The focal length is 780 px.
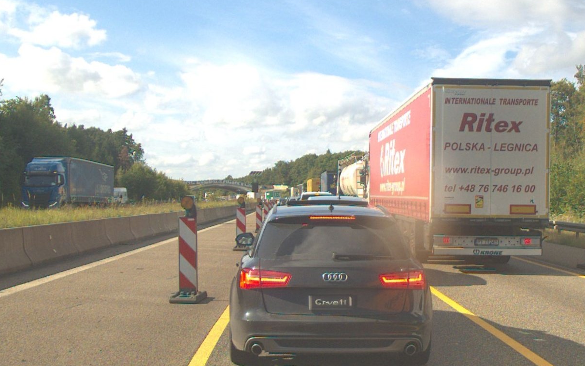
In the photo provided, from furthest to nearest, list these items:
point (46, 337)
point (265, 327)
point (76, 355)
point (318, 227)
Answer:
point (46, 337) > point (76, 355) > point (318, 227) > point (265, 327)

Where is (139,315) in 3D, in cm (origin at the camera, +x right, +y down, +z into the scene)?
(-198, 164, 1020)

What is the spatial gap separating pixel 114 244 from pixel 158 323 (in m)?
15.3

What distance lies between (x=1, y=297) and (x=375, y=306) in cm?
766

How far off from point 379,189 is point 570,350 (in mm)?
19049

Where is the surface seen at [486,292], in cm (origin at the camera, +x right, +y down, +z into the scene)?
(324, 174, 1286)

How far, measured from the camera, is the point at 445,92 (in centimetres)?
1622

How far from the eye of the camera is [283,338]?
6293 mm

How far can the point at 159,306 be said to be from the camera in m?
11.1

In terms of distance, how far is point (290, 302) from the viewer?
20.8 feet

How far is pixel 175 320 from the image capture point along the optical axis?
987cm

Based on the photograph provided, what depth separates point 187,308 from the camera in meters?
11.0

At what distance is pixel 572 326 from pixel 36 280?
31.1ft

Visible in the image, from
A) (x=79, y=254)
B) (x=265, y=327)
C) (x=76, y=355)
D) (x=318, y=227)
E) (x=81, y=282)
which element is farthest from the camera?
(x=79, y=254)

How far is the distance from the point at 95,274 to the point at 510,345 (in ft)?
31.6

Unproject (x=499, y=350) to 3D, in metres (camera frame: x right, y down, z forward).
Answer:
(2.10, 1.62, 7.80)

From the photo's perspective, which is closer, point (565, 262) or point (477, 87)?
point (477, 87)

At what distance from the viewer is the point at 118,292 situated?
41.8 ft

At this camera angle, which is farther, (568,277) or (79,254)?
(79,254)

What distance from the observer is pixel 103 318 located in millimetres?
9891

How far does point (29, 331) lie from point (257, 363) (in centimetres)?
366

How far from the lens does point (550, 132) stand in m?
16.2

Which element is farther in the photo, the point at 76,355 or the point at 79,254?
the point at 79,254
